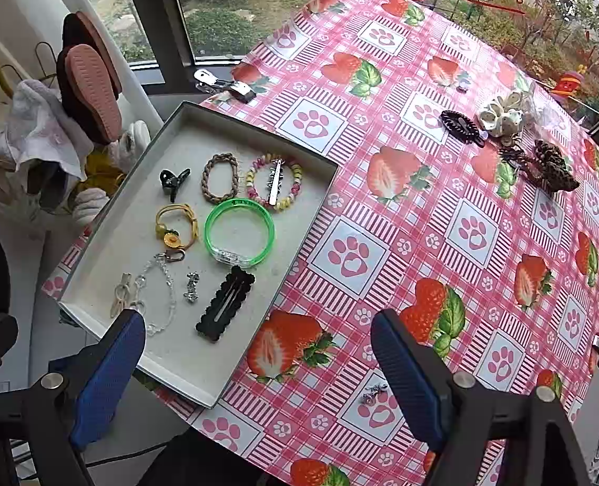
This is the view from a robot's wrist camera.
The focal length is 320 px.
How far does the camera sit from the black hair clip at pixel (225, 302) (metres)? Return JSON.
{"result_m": 0.333}
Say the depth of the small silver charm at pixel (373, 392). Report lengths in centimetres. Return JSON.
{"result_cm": 32.8}
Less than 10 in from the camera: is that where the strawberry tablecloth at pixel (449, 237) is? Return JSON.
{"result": false}
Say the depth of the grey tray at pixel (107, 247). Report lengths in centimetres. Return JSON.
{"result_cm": 33.7}
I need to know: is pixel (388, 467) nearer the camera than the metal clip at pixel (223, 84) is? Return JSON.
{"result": true}
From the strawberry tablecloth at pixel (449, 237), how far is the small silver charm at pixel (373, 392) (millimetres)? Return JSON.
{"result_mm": 208}
